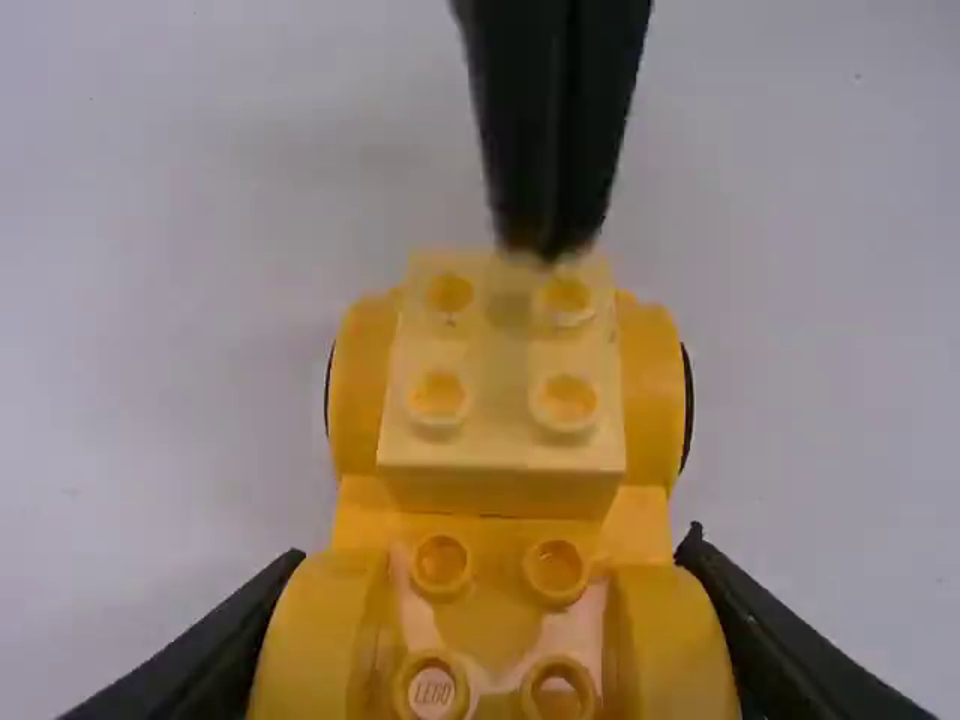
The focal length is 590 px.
- Is it more than 3 inches in a straight line from the gripper's fingertips to the pale block at column 504, row 449? Answer yes or no.
- no
- To move the yellow car at column 501, row 515 onto the spot where the pale block at column 504, row 449 is, which way and how far in camera left/right, up/down and forward/back? Use inches.
- 0.0 inches to the right, 0.4 inches up, 0.4 inches back
